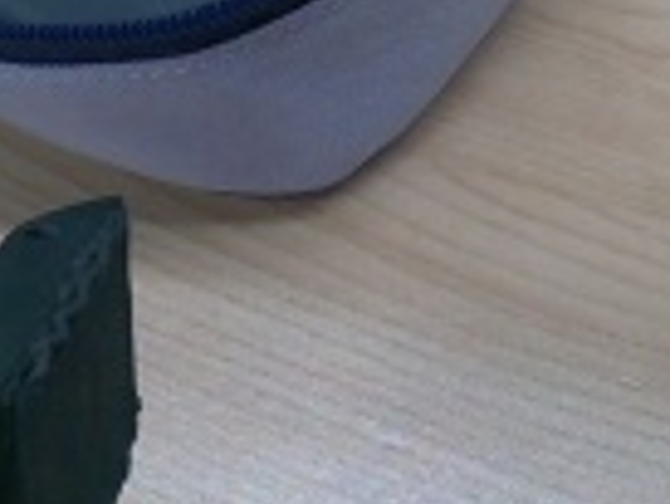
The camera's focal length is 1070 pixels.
The spot at (339, 114) is at a depth of 0.167 metres.
The spot at (349, 222) appears at a camera distance of 0.177 metres.
The spot at (447, 163) lies at a distance from the spot at (359, 472) of about 0.056 metres.
The spot at (589, 46) sits deeper in the scene than the spot at (359, 472), by 0.038 metres.
The spot at (447, 163) lies at roughly 0.182 metres from the camera.
As the crow flies, the spot at (349, 222) to the spot at (413, 447) is 0.040 metres.
A string stretched from the spot at (339, 114) to the spot at (589, 46) would measure 0.054 metres.
The depth of the spot at (413, 447) is 0.156 metres.
